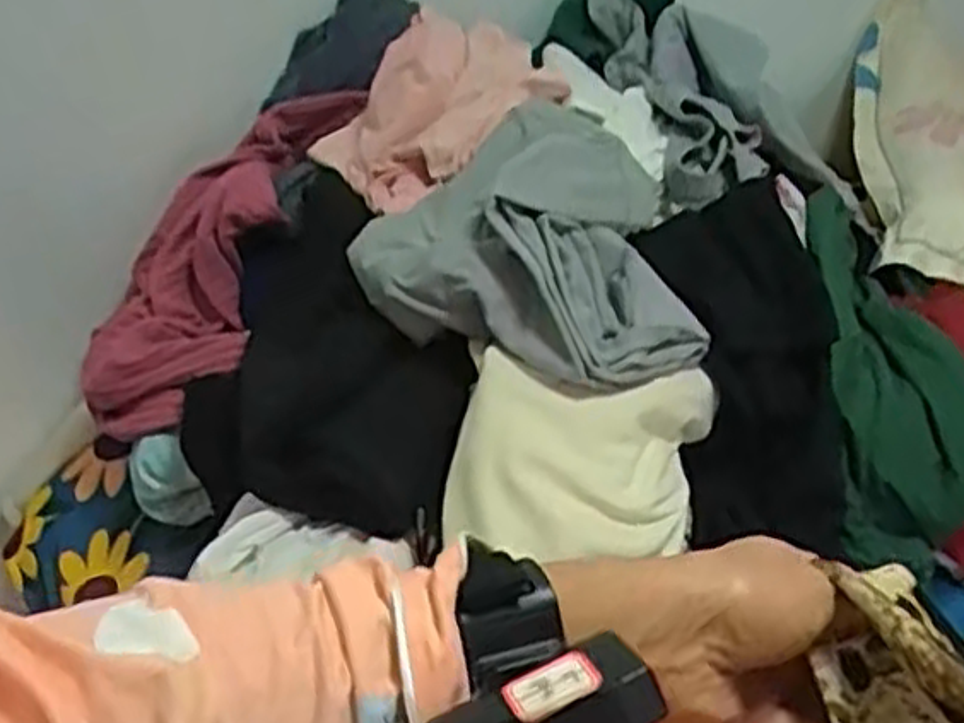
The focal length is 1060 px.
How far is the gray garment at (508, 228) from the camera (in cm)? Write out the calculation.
Opposite edges: (509, 115), (698, 367)
Physical size ≈ 27.6 cm
Apparent size = √((698 − 509)² + (367 − 115)²) = 315 px
Distance = focal length × physical size / apparent size = 1060 × 27.6 / 315 = 92.9 cm
